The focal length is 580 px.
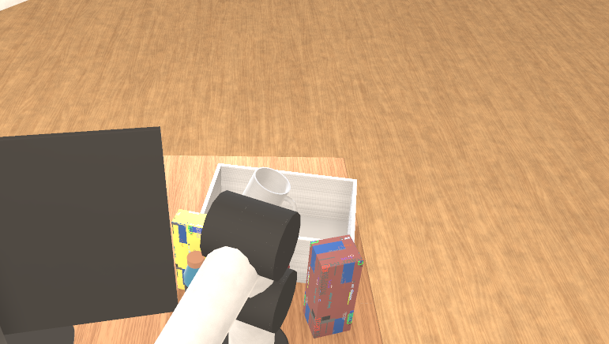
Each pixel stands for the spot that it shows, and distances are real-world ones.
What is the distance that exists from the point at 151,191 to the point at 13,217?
18.0 centimetres

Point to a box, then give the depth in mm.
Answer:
[332, 285], 971 mm

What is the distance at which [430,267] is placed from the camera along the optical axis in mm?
2282

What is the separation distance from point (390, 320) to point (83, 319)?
135.4 cm

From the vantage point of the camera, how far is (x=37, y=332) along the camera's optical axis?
1011mm

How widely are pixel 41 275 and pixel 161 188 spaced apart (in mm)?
230

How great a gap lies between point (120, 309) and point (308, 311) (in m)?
0.332

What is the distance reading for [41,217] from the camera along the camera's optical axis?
2.547ft

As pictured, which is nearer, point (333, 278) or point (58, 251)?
point (58, 251)

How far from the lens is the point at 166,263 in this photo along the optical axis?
0.883 meters

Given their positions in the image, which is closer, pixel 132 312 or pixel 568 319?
pixel 132 312

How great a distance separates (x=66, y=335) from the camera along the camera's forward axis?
1010mm

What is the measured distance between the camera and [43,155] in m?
0.719

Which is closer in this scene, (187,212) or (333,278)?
(333,278)

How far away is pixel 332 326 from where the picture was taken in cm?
104.5

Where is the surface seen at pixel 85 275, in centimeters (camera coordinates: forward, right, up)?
(86.0, -32.5, -15.4)

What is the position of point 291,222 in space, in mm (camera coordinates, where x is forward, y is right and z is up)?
(782, -18, -69)

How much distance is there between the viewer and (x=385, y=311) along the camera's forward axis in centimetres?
209.4
